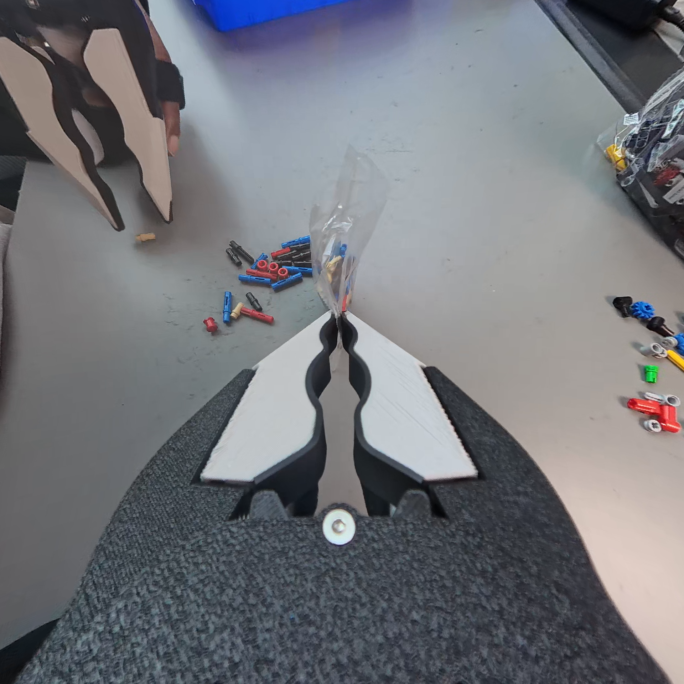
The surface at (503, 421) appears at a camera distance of 186 mm.
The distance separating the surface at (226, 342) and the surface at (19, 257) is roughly 179 mm.
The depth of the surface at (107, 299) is 209 mm.
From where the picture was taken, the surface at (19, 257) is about 219 mm away.
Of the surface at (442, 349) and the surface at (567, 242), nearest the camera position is the surface at (442, 349).
